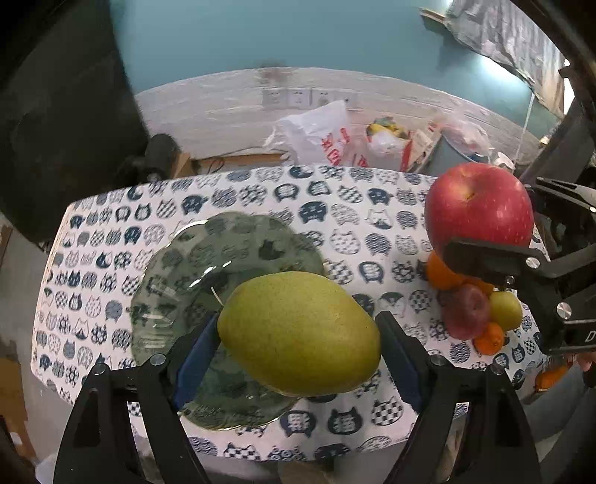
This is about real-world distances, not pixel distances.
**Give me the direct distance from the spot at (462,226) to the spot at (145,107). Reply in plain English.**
Somewhere around 1.003 m.

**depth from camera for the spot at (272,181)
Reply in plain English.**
Approximately 0.346 m.

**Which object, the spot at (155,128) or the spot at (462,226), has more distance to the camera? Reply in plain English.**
The spot at (155,128) is deeper.

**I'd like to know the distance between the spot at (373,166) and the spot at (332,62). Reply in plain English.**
0.392 m or so.

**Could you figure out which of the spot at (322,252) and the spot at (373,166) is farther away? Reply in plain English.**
The spot at (373,166) is deeper.

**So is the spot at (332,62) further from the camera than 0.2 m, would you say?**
Yes

